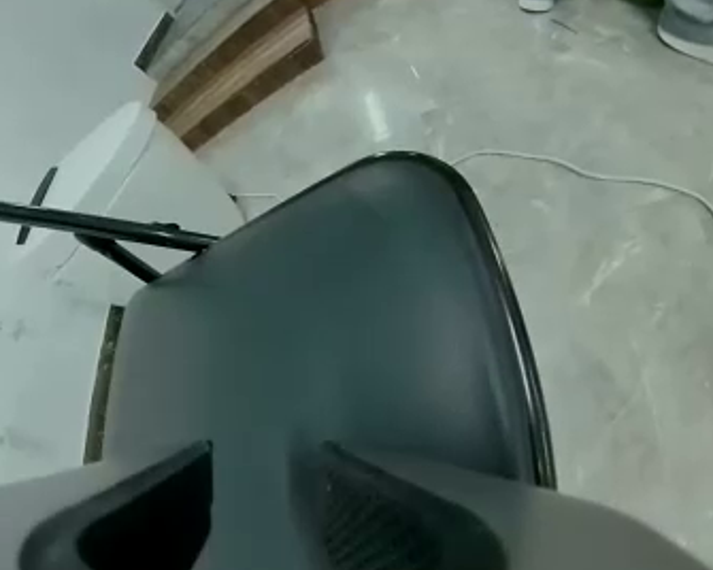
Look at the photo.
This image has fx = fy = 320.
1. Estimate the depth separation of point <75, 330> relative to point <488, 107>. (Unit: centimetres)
around 16.0 cm
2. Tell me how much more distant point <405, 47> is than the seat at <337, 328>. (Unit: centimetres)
around 70.3 cm
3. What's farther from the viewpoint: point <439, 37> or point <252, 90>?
point <252, 90>
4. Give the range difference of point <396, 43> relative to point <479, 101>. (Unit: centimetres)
around 20.1 cm
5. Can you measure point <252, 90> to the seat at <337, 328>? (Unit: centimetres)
around 129.6 cm
